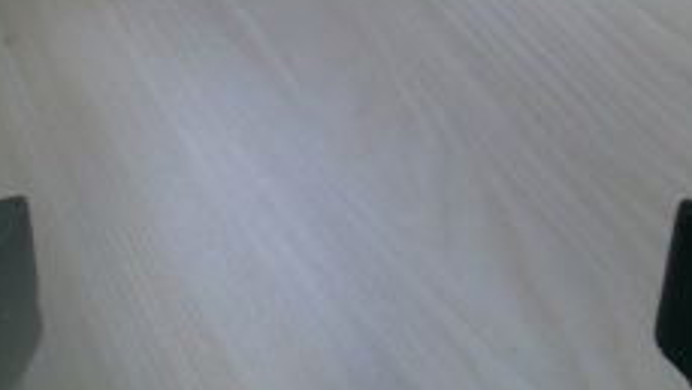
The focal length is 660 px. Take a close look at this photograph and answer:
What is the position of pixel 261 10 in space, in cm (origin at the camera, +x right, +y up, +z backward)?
(-3.1, 6.8, -23.8)

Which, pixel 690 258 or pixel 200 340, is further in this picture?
pixel 200 340

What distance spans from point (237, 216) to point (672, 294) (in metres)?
0.130

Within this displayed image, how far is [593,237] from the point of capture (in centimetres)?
20.1

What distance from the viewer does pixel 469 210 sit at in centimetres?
20.3

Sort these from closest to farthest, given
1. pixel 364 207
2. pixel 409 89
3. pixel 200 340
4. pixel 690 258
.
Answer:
1. pixel 690 258
2. pixel 200 340
3. pixel 364 207
4. pixel 409 89

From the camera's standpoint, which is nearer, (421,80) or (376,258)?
(376,258)

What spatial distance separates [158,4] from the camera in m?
0.238

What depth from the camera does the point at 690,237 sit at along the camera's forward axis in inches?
3.55

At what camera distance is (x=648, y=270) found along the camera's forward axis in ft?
0.646

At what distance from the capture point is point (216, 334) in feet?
0.595

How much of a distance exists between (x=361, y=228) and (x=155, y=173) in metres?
0.067

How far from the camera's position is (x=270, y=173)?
8.12 inches

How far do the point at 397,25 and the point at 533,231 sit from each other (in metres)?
0.088

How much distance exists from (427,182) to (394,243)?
0.023 meters

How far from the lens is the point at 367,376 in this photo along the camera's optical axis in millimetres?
179

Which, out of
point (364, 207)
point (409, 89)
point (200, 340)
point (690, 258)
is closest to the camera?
point (690, 258)

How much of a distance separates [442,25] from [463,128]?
44 mm

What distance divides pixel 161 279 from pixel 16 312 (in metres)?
0.109

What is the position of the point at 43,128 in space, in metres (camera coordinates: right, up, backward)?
(-0.101, 0.022, -0.211)

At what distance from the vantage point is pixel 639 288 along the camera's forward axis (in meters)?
0.194

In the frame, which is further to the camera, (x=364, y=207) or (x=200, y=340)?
(x=364, y=207)

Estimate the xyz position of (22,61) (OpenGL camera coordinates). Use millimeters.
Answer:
(-115, 47, -223)
